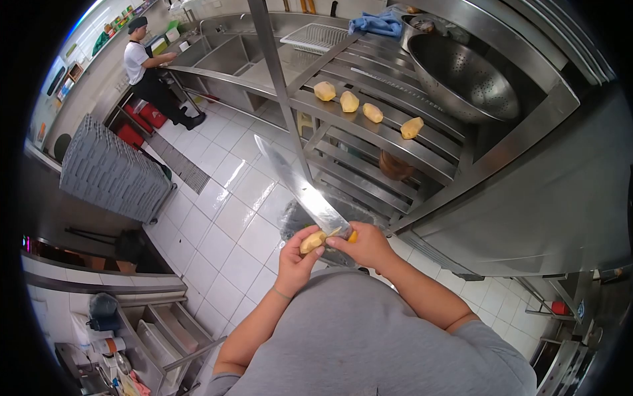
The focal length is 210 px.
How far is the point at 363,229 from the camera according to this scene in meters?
0.402

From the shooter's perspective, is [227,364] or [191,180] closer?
[227,364]

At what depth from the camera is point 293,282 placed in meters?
0.382

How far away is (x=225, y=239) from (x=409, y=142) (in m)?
1.403

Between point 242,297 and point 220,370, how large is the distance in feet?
3.647

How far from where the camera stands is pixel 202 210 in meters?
1.481

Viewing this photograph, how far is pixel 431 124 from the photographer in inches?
15.98

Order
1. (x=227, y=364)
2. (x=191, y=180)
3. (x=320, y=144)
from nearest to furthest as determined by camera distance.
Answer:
1. (x=227, y=364)
2. (x=320, y=144)
3. (x=191, y=180)

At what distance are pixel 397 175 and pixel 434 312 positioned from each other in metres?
0.488

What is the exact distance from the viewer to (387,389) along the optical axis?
138 millimetres

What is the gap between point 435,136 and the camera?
392mm

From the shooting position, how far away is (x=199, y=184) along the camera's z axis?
1546 millimetres

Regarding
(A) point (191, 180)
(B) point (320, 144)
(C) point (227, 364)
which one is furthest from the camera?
(A) point (191, 180)

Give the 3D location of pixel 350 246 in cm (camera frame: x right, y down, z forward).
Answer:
(6.8, 9.7, 39.7)

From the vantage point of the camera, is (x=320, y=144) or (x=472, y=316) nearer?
(x=472, y=316)

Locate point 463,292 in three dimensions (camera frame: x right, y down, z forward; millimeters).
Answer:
(1020, 651, 1039)

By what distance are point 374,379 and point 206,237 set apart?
62.23 inches

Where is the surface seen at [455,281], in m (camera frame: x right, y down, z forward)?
(0.950, 0.567, 1.084)

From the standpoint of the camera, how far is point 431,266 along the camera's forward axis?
44.59 inches

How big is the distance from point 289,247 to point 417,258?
3.488ft

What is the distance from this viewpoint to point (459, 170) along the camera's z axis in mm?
362

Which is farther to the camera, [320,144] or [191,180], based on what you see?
[191,180]

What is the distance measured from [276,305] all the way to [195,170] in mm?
1615
